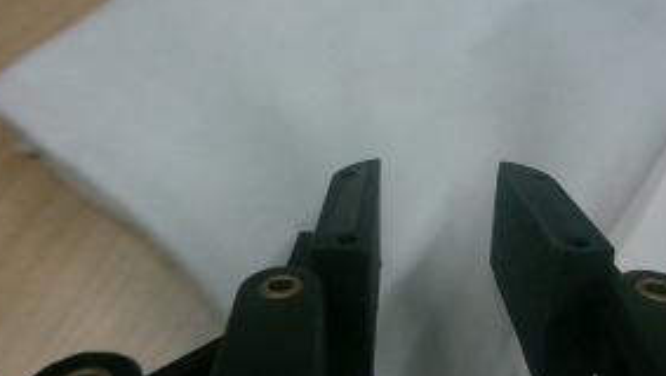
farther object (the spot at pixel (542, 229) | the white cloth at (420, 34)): The white cloth at (420, 34)
